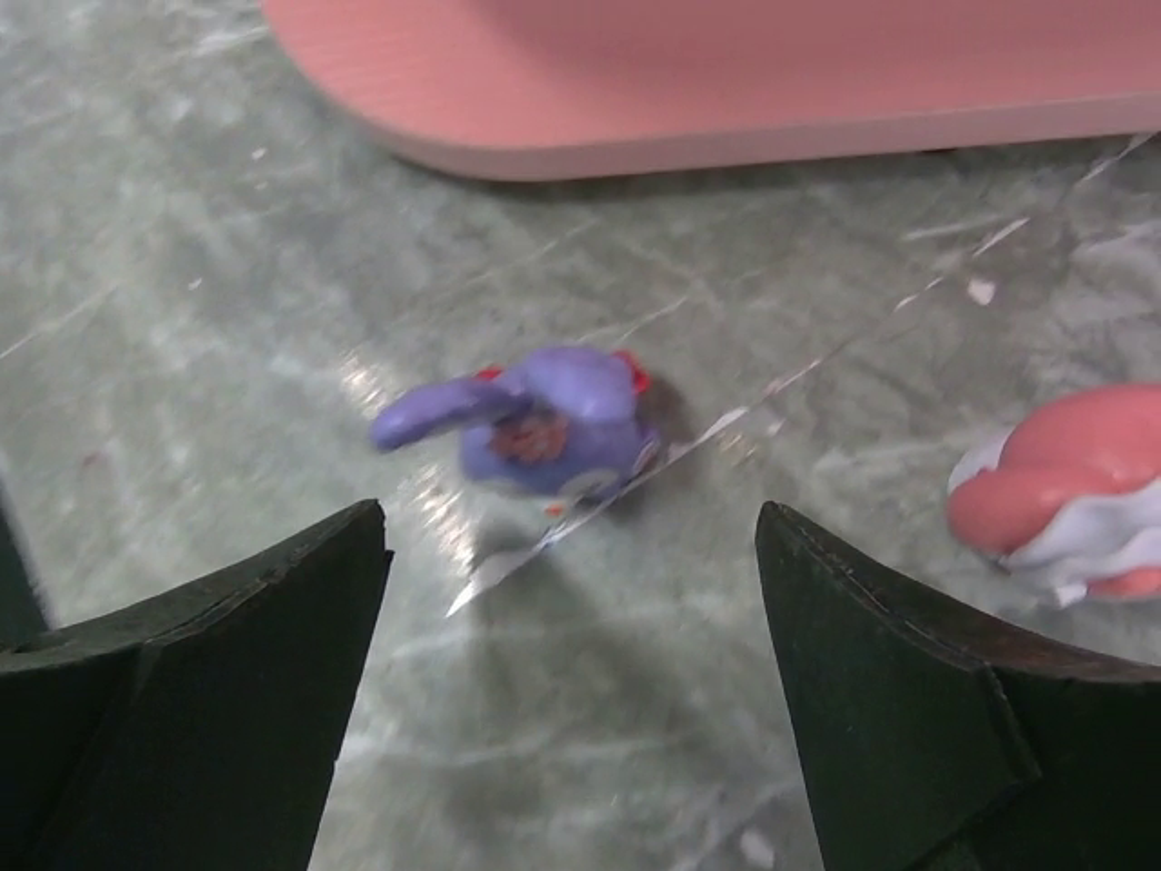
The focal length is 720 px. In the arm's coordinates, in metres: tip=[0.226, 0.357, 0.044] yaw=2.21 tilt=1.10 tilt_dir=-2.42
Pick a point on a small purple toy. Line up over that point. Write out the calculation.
Small purple toy: at (536, 427)
Going straight down, the gripper lands at: (594, 532)
Gap right in the image ≈ 0.000 m
Gap up in the image ≈ 0.014 m
Image right, in the arm's axes = (cos(yaw), sin(yaw)) = (cos(2.21), sin(2.21)) = (-0.597, 0.803)
Image up, in the arm's axes = (-sin(yaw), cos(yaw)) = (-0.803, -0.597)
Move = gap right · image right + gap up · image up = 0.000 · (-0.597, 0.803) + 0.014 · (-0.803, -0.597) = (-0.011, -0.008) m
Goal = tip + move = (0.226, 0.357) + (-0.011, -0.008) = (0.215, 0.349) m
Length of the move = √((-0.011)² + (-0.008)²) = 0.014 m
Lined up to begin with (within 0.02 m)? 0.014 < 0.02, so yes
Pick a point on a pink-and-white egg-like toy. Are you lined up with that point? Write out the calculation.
Pink-and-white egg-like toy: at (1071, 492)
Going straight down, the gripper lands at: (594, 532)
Gap right in the image ≈ 0.087 m
Gap up in the image ≈ 0.001 m
Image right, in the arm's axes = (cos(yaw), sin(yaw)) = (cos(2.21), sin(2.21)) = (-0.597, 0.803)
Image up, in the arm's axes = (-sin(yaw), cos(yaw)) = (-0.803, -0.597)
Move = gap right · image right + gap up · image up = 0.087 · (-0.597, 0.803) + 0.001 · (-0.803, -0.597) = (-0.053, 0.069) m
Goal = tip + move = (0.226, 0.357) + (-0.053, 0.069) = (0.173, 0.426) m
Length of the move = √((-0.053)² + 0.069²) = 0.087 m
Lined up (within 0.02 m)? 0.087 ≥ 0.02, so no
